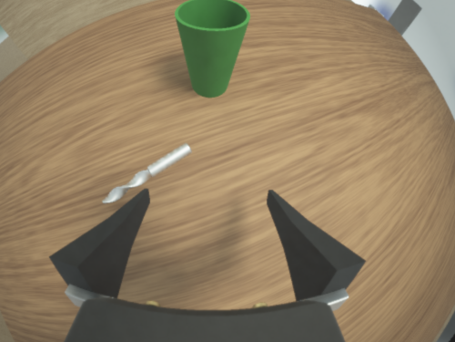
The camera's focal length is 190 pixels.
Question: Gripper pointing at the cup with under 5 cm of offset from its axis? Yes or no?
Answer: No.

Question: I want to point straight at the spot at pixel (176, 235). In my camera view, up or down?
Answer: Down.

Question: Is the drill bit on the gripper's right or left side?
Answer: Left.

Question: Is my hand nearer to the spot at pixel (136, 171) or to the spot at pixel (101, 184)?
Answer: The spot at pixel (136, 171).

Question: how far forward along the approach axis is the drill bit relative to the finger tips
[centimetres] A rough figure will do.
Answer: Approximately 4 cm.

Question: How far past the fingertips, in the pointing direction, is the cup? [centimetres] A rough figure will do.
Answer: Approximately 3 cm.

